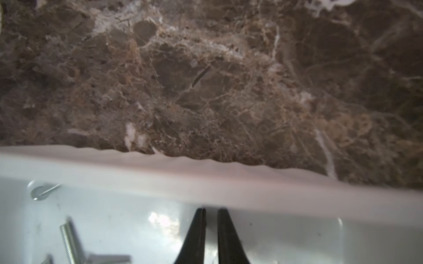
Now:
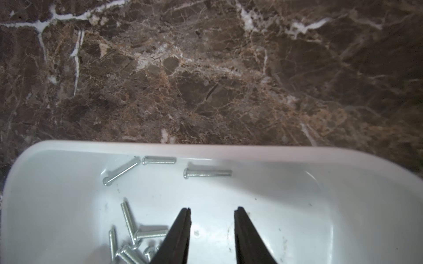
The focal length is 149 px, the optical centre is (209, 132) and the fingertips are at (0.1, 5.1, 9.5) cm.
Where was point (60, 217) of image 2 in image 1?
out of view
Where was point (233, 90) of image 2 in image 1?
[231, 78]
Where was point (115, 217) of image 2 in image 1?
[52, 244]
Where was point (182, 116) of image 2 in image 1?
[157, 107]
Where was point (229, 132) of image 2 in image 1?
[222, 134]
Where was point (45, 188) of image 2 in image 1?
out of view
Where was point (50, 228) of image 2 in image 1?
out of view
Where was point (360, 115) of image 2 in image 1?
[388, 125]
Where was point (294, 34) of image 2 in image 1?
[316, 10]
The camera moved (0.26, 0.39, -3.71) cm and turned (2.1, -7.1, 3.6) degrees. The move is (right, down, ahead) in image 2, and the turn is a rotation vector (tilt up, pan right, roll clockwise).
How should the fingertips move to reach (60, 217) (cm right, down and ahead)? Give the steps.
In image 1: out of view, so can't triangulate
Depth by eye ≈ 12.6 cm
Right of the camera ≈ -12.7 cm
Down from the camera ≈ 6.7 cm
From the fingertips = (right, down, depth) − fingertips = (-12.7, 6.7, 12.6) − (0.1, 5.1, 9.5) = (-12.8, 1.6, 3.1) cm
Between the fingers? no
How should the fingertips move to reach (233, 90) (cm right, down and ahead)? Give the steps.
In image 1: (231, 78)
Lens distortion: small
Without the rotation = (231, 78) rotated by (-2.1, 7.1, -3.6) degrees = (247, 81)
Shift in x = 247 − 233 = 14 px
Pixels from centre = 247 − 209 = 38 px
Depth = (focal length × move right − pixels from centre × move ahead) / shift = (149 × 0.26 − 38 × (-3.71)) / 14 = (38.74 − (-140.98)) / 14 = 179.72 / 14 = 12.8 cm
Right of the camera ≈ 2.1 cm
Down from the camera ≈ -3.3 cm
From the fingertips = (right, down, depth) − fingertips = (2.1, -3.3, 12.8) − (0.1, 5.1, 9.5) = (2.0, -8.4, 3.3) cm
Between the fingers? no
